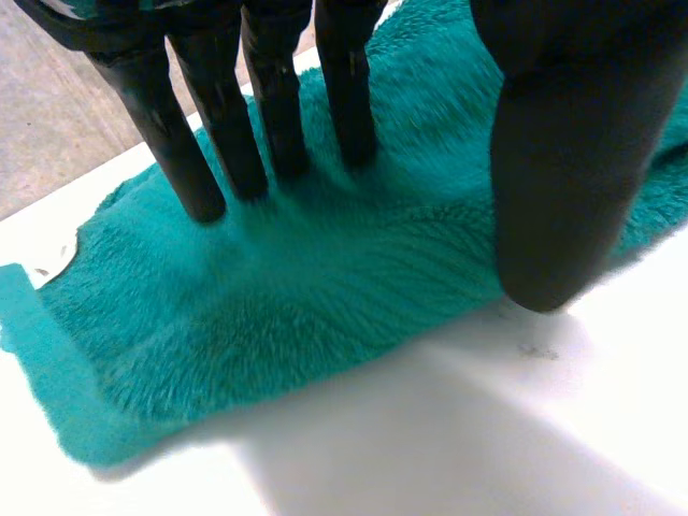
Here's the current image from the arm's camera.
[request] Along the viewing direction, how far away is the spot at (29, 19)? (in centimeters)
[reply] I'd say 53.5 centimeters.
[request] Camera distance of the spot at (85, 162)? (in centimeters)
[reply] Somewhere near 60.9 centimeters.
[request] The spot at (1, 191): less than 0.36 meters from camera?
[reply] no
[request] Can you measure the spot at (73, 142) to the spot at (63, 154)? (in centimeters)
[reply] About 2.1 centimeters, straight-line.
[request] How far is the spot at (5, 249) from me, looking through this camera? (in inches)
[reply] It's 15.6 inches away.
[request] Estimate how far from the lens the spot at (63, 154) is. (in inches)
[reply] Looks like 23.3 inches.
